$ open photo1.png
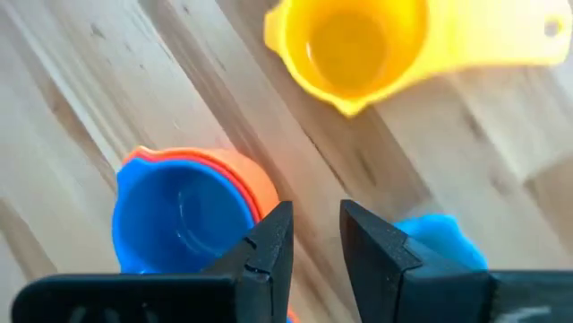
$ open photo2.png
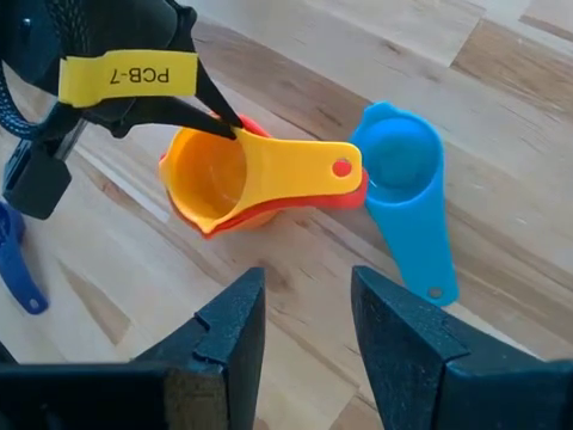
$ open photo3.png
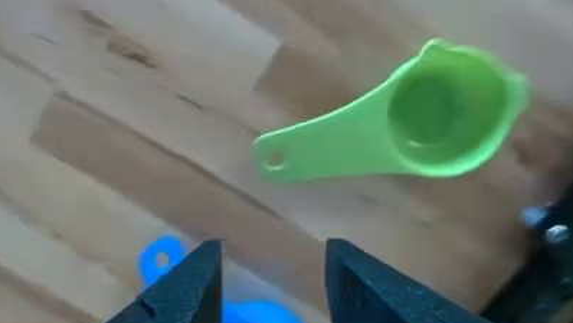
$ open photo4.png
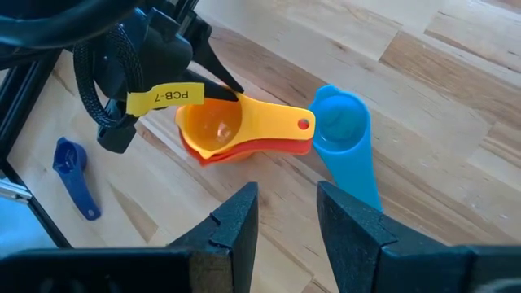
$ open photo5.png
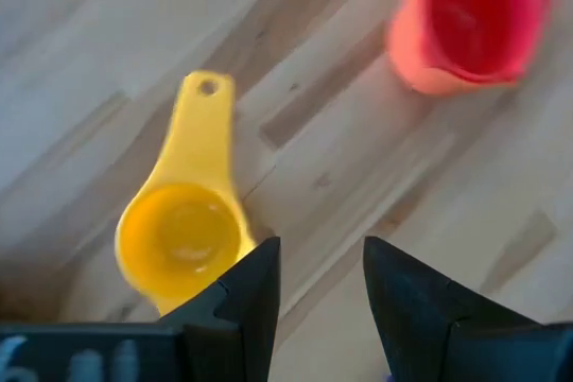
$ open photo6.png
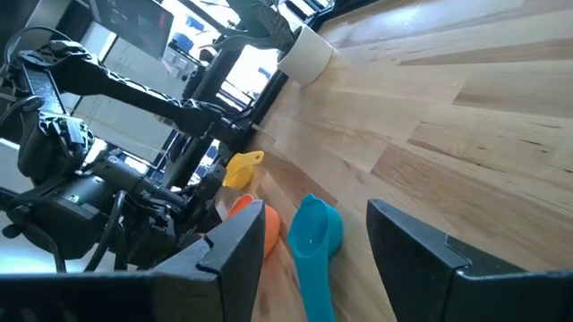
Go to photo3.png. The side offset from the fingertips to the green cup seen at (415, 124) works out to 8.5cm to the right.
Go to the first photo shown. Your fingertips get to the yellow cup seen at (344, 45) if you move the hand 2.0cm to the right, 6.1cm up and 9.3cm forward.
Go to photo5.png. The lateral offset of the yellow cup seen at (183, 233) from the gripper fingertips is 8.4cm to the left.
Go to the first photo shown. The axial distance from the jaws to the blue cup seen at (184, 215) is 6.0cm.
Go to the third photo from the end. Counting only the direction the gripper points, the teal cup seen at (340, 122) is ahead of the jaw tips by 15.6cm.
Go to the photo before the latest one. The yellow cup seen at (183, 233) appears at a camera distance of 22.4cm.
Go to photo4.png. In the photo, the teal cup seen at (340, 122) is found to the right of the gripper.
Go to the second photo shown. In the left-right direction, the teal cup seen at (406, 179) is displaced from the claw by 7.3cm to the right.
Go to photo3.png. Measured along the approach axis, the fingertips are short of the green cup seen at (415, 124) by 14.9cm.
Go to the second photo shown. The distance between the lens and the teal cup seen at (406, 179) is 25.2cm.
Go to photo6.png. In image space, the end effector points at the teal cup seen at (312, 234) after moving down.
